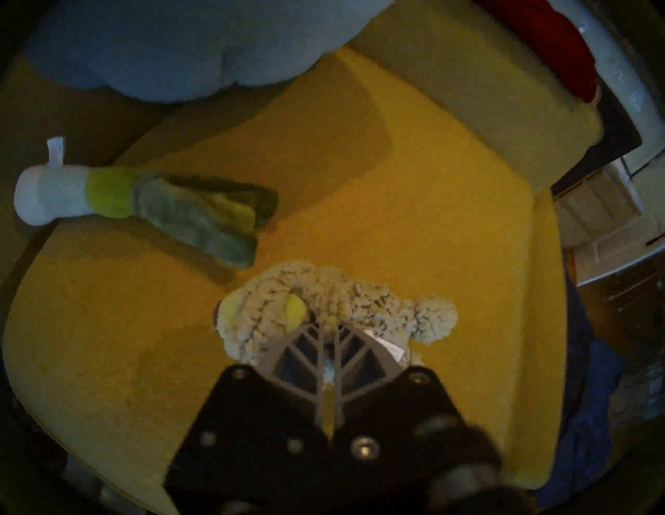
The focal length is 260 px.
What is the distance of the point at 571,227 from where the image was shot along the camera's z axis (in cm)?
154.0

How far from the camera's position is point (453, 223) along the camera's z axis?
32.0 centimetres

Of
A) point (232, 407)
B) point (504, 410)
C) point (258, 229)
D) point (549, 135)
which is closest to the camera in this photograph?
point (232, 407)

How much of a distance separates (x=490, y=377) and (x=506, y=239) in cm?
21.3

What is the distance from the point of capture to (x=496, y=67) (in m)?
0.388

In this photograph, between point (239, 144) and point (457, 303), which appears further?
point (457, 303)

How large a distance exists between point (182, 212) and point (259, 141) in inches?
5.28

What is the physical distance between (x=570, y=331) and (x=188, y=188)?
2.119 metres

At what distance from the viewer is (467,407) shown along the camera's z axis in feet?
0.782

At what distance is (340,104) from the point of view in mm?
325

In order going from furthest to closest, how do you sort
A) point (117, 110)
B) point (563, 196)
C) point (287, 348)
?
point (563, 196) > point (117, 110) > point (287, 348)

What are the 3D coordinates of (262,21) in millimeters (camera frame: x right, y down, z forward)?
(-46, -163, 149)

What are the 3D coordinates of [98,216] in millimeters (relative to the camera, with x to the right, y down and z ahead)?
(-199, -33, 189)

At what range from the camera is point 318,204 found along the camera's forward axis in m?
0.257

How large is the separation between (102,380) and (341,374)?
193mm

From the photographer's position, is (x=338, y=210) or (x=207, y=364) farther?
(x=338, y=210)

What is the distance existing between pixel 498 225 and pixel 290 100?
349 mm

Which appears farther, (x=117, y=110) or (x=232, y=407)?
(x=117, y=110)

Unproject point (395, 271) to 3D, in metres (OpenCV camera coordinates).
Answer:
(0.069, 0.017, 0.259)

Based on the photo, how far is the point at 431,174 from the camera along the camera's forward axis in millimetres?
338

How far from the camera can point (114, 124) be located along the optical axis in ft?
0.810

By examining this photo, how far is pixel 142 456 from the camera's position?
0.145m

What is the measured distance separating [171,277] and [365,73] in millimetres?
412
